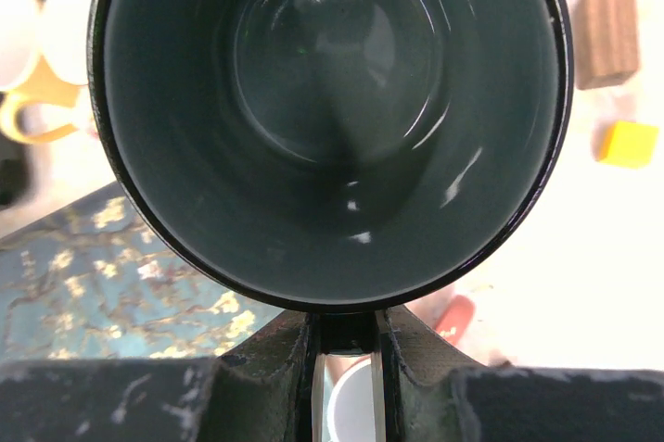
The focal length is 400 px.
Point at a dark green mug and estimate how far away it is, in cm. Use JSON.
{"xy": [333, 130], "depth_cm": 13.6}
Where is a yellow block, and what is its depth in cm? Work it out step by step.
Position in the image: (631, 139)
Edges: (623, 166), (633, 123)
Apparent span = √((633 − 623)² + (166 − 123)²) = 44 px
Physical span ≈ 2.8 cm
Distance = focal length × physical span / apparent span = 400 × 2.8 / 44 = 25.5 cm
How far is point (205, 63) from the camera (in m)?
0.11
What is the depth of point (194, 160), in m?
0.10
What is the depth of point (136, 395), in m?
0.03
